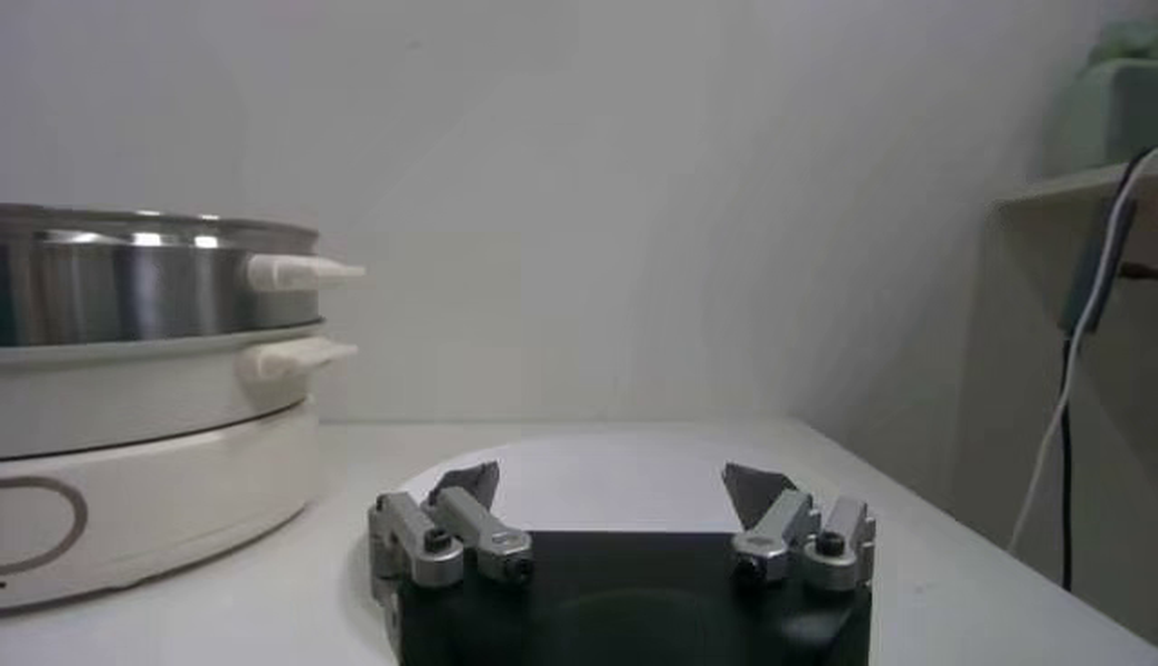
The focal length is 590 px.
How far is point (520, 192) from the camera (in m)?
0.728
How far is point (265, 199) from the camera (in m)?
0.723
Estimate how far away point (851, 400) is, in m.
0.784
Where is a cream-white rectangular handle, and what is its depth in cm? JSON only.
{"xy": [275, 361], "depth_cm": 38.4}
